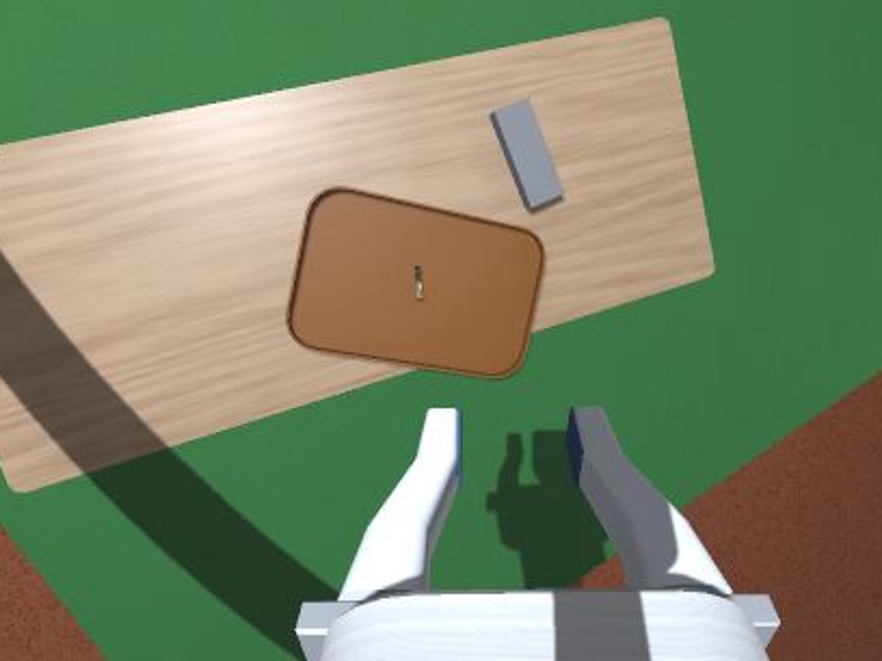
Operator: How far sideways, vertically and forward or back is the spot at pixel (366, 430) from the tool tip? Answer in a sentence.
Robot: You'd move 4.1 in left, 8.9 in down and 8.0 in forward.
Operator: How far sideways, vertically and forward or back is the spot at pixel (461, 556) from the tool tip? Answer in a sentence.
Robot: You'd move 0.9 in left, 13.8 in down and 6.4 in forward.
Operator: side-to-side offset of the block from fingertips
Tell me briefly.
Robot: 1.4 in right, more or less.
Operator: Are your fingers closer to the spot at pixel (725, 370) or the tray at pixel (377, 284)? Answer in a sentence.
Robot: It's the tray that's closer.
